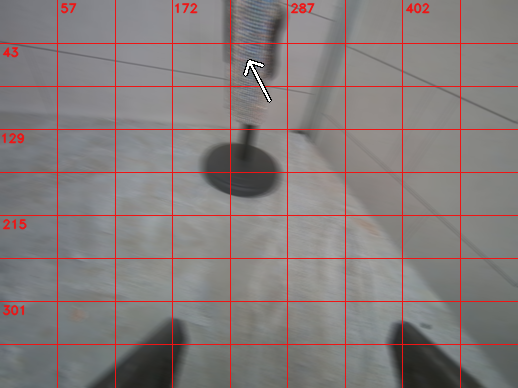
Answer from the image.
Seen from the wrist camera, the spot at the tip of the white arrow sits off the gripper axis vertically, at eleven centimetres up.
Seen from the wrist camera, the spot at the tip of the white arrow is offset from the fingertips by four centimetres to the left.
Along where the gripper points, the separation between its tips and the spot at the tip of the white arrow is eighteen centimetres.
